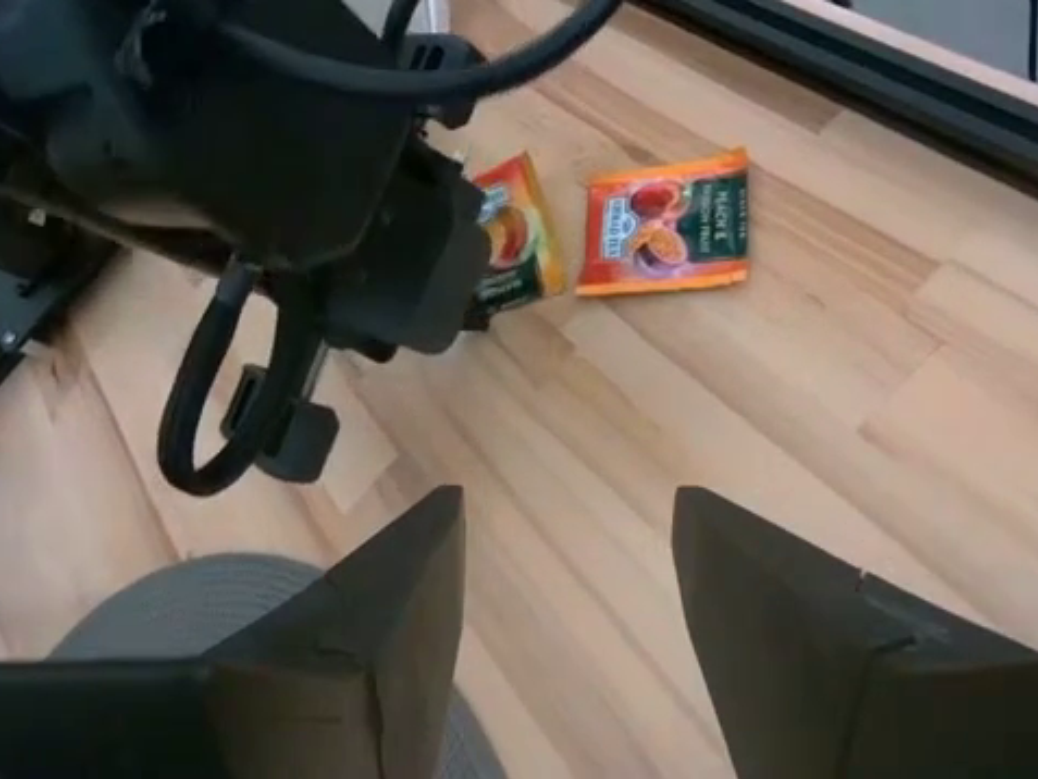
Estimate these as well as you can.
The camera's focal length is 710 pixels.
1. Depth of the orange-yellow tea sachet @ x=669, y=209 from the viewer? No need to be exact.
~32 centimeters.
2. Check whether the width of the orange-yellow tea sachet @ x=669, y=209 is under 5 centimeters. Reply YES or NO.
NO.
